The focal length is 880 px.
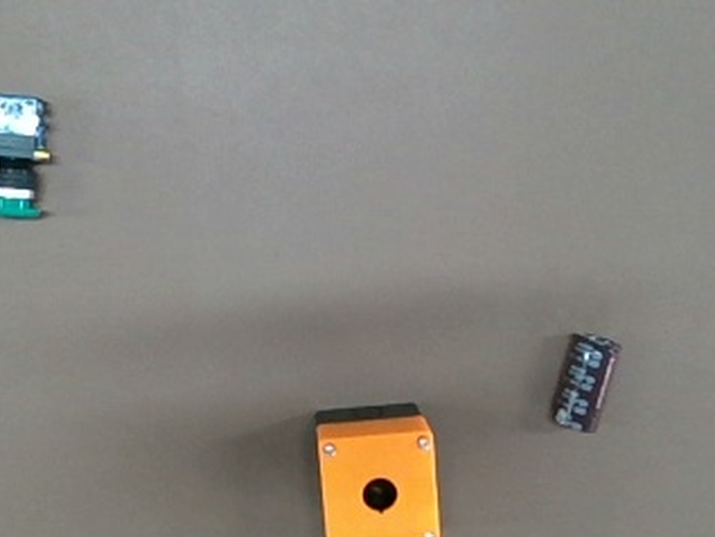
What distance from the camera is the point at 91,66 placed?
564 mm

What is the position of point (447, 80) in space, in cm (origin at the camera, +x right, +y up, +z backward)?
(5.8, 12.5, -58.5)

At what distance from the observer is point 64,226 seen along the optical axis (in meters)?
0.577

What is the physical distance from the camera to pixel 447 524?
62.9cm

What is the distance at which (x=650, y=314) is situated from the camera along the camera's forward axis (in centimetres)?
61.9

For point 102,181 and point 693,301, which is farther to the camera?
point 693,301

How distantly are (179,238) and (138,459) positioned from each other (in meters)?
0.159

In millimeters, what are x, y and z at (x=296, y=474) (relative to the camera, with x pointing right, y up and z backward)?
(-44, -145, -615)

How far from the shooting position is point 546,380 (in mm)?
620

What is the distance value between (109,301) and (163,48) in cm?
17.5

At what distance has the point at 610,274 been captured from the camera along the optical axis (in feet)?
2.009

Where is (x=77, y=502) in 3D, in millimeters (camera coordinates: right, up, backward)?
(-199, -166, -604)

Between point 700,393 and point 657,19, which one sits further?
point 700,393

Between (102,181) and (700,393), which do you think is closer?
(102,181)

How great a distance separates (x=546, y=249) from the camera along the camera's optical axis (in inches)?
23.88

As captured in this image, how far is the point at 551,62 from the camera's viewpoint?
1.931 feet

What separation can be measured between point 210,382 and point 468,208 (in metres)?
0.212

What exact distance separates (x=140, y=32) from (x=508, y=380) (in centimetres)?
34.3

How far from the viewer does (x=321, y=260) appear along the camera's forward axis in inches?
23.41

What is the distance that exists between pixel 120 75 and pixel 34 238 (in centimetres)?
12.5

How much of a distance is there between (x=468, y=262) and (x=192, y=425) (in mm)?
221
